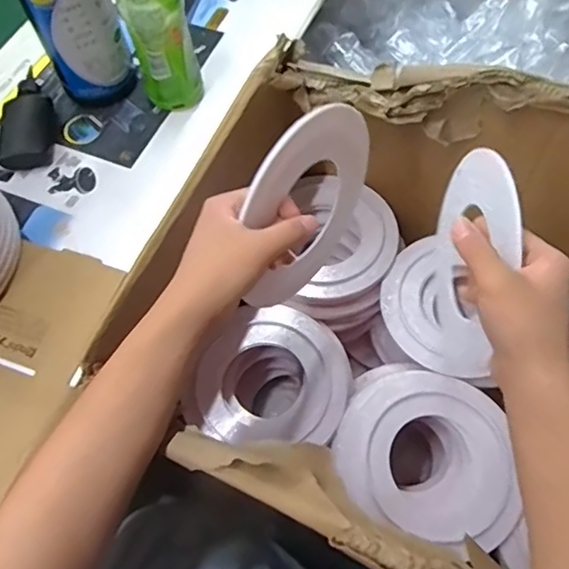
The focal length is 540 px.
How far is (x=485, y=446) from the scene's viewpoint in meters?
0.59

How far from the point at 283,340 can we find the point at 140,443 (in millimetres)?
302

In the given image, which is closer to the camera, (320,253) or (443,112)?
(320,253)

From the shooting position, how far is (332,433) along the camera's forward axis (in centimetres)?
62.1

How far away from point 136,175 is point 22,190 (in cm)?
12.1

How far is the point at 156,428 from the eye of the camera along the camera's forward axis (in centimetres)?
39.7

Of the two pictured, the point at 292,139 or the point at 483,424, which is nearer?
the point at 292,139

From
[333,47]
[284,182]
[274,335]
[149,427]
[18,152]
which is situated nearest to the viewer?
[149,427]

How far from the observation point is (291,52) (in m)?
0.59

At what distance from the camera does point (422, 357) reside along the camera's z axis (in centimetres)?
66.2

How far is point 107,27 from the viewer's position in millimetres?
572

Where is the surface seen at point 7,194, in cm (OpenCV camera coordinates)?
(-29.3, -9.5, 57.2)

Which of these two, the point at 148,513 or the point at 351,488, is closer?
the point at 148,513

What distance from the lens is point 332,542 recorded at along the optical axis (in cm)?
37.3

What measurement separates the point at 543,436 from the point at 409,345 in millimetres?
314

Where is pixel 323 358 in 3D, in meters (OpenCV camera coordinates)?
(0.048, 0.090, 0.657)

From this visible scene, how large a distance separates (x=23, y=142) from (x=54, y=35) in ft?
0.41

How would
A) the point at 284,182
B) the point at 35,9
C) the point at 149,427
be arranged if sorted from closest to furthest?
the point at 149,427, the point at 284,182, the point at 35,9

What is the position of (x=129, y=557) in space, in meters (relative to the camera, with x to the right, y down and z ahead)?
(-0.144, 0.252, 0.501)

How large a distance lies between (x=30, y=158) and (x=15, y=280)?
0.15 m

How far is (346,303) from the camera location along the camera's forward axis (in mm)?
709

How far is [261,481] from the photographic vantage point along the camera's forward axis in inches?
15.29

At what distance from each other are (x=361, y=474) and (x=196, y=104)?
1.501 feet
